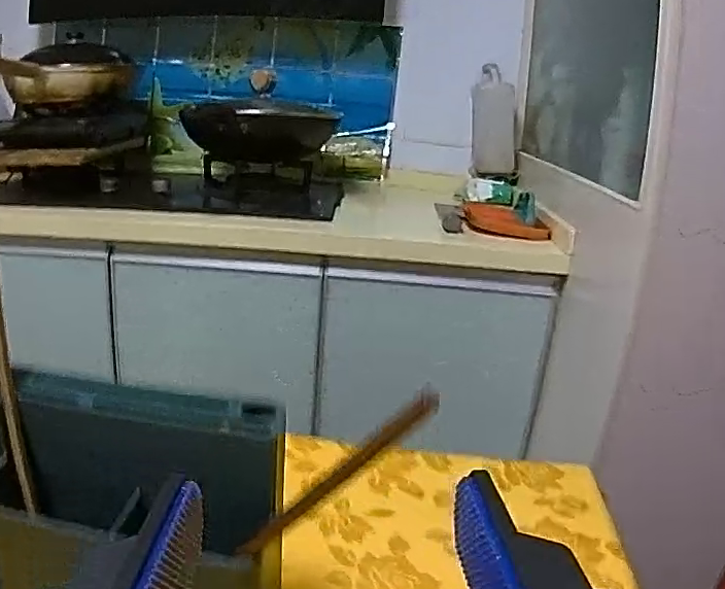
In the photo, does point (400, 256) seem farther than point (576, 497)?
Yes

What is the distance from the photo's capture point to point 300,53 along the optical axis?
143.0 cm

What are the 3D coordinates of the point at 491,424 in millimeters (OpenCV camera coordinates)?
(230, 228, 1092)

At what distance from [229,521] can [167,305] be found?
2.509ft

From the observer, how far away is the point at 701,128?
660mm

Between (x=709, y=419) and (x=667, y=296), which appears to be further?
(x=709, y=419)

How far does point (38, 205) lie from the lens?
1.047 metres

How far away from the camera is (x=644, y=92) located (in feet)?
2.400

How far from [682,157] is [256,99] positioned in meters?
0.788

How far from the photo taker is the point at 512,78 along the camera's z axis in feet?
4.721

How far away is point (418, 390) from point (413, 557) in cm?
62.4

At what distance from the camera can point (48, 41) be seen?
1.412 metres

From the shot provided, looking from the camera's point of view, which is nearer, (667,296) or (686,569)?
(667,296)

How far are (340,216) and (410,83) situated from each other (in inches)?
20.40

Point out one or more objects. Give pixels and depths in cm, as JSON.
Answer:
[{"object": "brown chopstick", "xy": [345, 474], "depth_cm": 25.4}, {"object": "dark green utensil holder", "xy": [118, 501], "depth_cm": 32.4}]

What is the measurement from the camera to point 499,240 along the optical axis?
1.042 metres

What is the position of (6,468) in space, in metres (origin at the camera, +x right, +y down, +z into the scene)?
(-0.198, 0.095, 0.305)

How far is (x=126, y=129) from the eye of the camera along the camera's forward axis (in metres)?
1.251
